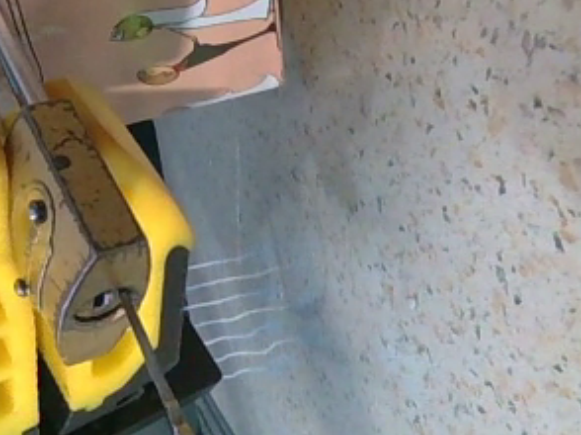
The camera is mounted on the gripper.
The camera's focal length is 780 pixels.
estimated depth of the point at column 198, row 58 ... 8 in.
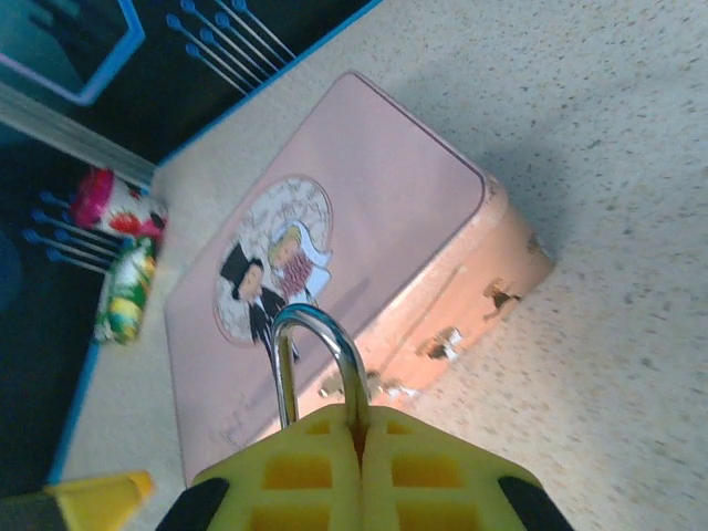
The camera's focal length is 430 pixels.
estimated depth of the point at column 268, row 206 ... 12 in.
